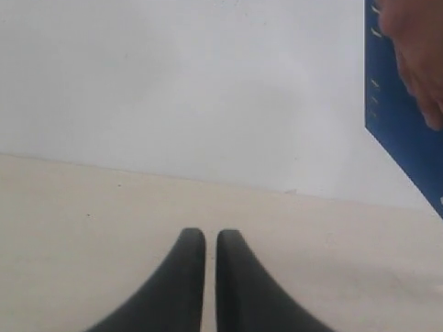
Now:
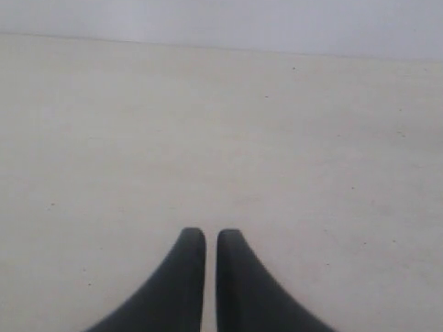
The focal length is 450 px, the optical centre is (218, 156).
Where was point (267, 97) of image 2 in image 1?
[88, 217]
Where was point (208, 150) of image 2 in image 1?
[16, 277]
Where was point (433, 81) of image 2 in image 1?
[239, 205]
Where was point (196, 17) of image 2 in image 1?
[22, 130]
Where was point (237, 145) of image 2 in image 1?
[49, 270]
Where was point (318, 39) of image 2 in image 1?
[143, 161]
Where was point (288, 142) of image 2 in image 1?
[104, 266]
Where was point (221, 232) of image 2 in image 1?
on the gripper
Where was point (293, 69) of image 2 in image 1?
[118, 188]
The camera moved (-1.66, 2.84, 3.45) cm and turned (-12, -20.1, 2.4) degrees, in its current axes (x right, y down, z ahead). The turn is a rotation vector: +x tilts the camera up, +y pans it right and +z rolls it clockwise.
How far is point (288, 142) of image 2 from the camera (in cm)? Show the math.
In image 1: (104, 266)
Lens distortion: small
Without the rotation = (104, 266) rotated by (12, 20.1, -2.4) degrees = (268, 168)
Shift in y = 168 − 142 = 26 px
Pixels from centre = 168 − 156 = 12 px
Depth = (focal length × move down − pixels from centre × move ahead) / shift = (450 × 2.84 − 12 × 3.45) / 26 = (1278 − 41.4) / 26 = 1236.6 / 26 = 47.6 cm
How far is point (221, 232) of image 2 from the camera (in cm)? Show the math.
In image 1: it moves with the camera, so can't triangulate
Estimated depth ≈ 11.2 cm
